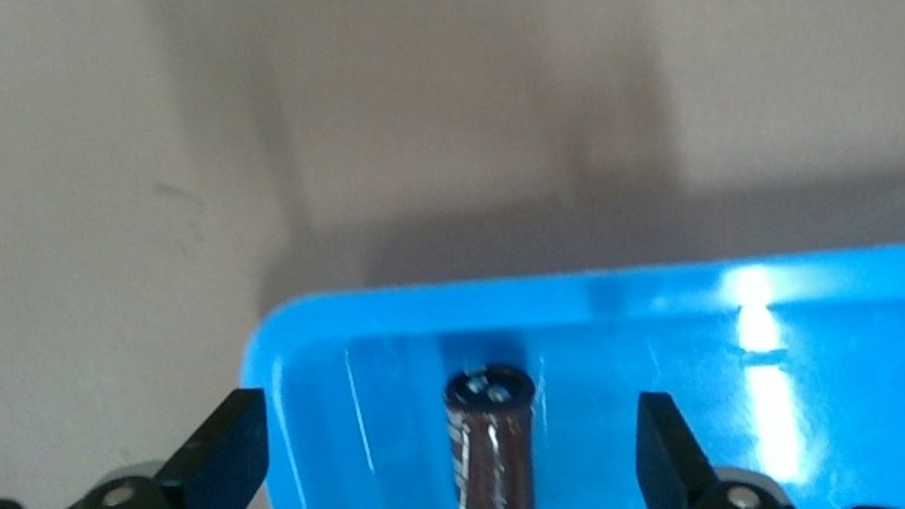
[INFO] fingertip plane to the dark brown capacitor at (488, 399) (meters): 0.032
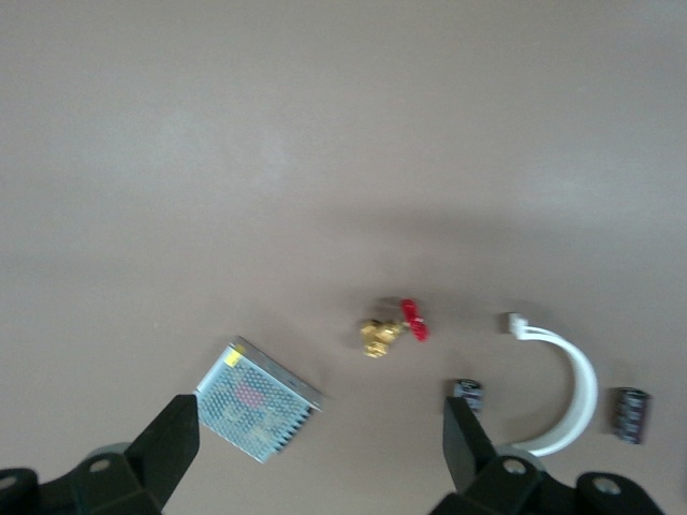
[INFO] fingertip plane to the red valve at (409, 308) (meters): 0.306
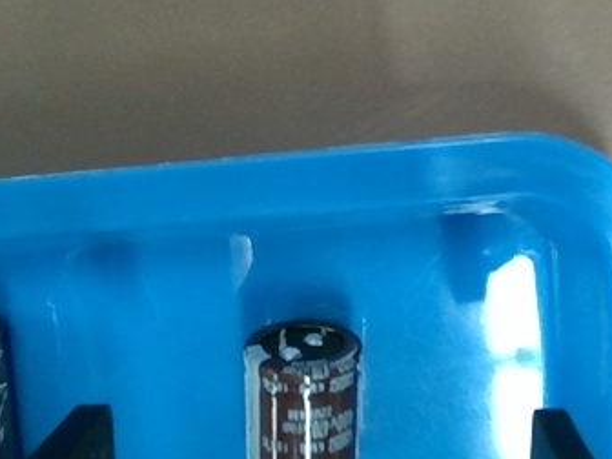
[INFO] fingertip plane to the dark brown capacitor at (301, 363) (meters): 0.007
